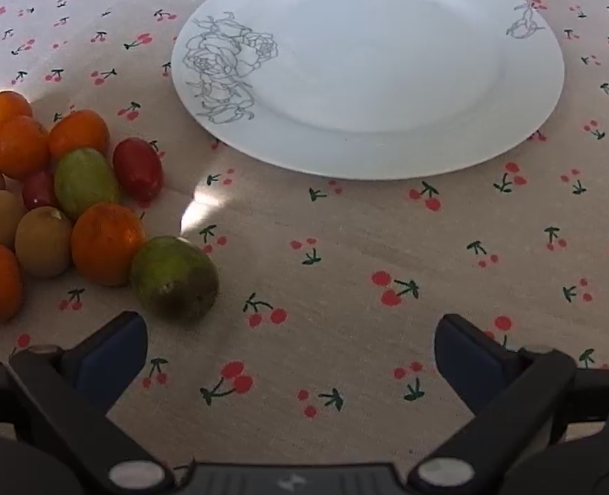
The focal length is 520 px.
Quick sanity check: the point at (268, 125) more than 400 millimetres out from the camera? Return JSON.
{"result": false}
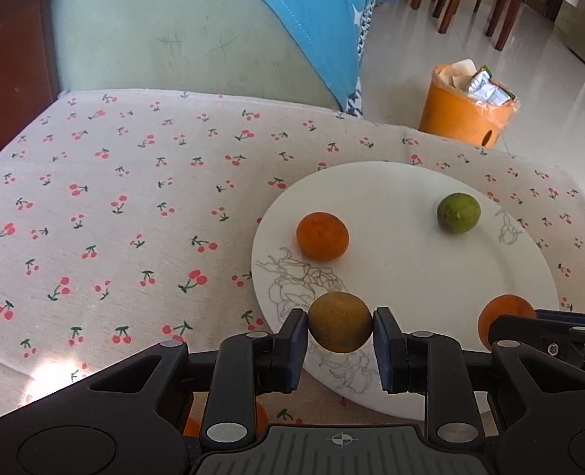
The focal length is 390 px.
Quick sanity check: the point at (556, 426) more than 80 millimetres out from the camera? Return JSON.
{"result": false}
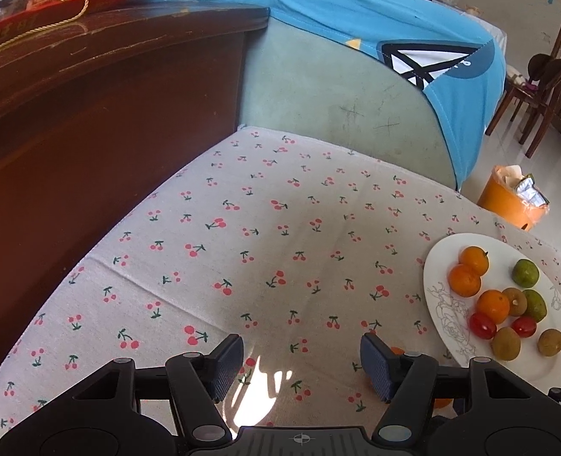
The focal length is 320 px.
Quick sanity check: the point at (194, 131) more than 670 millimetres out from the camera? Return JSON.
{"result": false}
